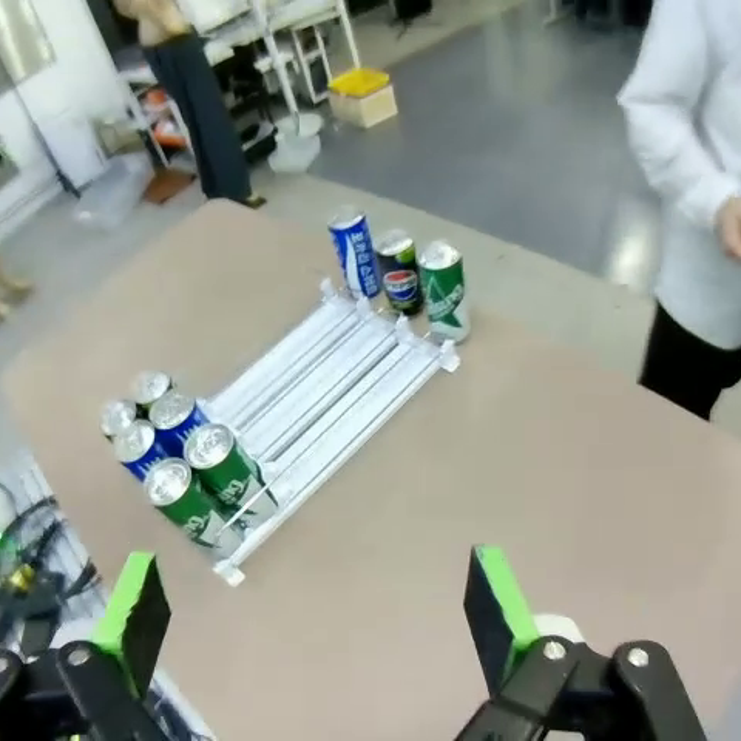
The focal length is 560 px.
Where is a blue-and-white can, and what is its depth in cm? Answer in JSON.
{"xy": [175, 416], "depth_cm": 56.4}
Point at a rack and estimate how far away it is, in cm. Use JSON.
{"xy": [318, 394], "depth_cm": 71.2}
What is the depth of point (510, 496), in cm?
56.2
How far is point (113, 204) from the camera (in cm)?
310.8
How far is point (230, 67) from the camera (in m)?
2.995
